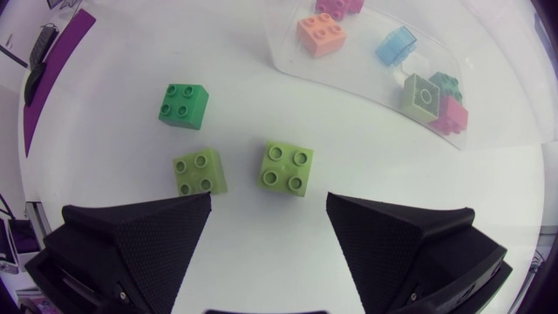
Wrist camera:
If the robot shifts sideways to the camera's left, does it go toward or away from the green brick at <184, 104>?
Toward.
If the wrist camera were aimed at the lime brick at <286, 167>, which way should it pan to aim at the green brick at <184, 104>, right or left?
Left.
